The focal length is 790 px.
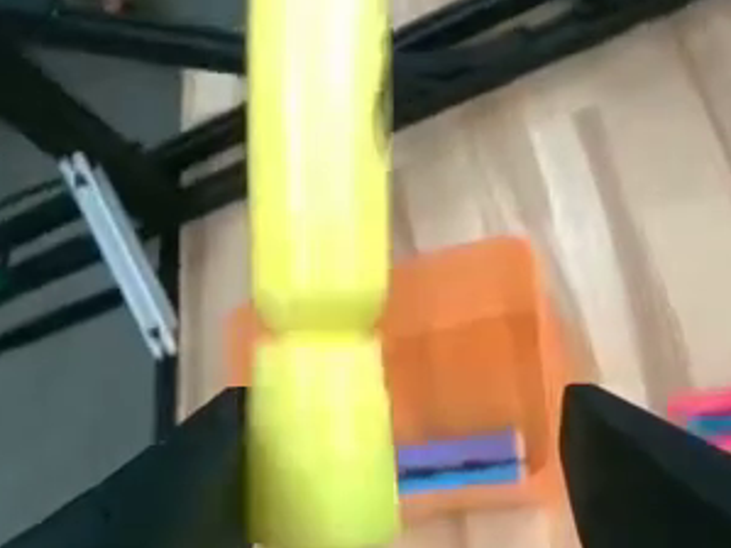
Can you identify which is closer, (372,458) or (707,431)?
(372,458)

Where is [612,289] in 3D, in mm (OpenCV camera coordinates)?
(134, 9, 434)

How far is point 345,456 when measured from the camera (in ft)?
0.31

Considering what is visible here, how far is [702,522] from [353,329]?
0.144 ft

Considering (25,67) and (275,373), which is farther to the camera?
(25,67)

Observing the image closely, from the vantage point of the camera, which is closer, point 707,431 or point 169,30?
point 707,431

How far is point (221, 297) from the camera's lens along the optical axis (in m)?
0.56

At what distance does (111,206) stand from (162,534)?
0.52m

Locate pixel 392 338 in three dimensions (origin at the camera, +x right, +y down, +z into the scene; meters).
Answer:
(0.016, 0.039, 0.482)

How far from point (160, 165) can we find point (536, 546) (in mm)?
389

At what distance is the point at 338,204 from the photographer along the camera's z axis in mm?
96

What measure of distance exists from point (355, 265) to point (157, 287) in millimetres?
491

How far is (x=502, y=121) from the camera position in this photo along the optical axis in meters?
0.52

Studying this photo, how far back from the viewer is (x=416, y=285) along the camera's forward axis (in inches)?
18.18

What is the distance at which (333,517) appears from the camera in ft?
0.30

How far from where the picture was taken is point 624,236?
1.461 feet

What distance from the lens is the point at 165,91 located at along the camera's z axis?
0.68 m

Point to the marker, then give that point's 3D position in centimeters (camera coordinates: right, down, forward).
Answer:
(319, 226), at (-0.6, -0.6, 9.6)
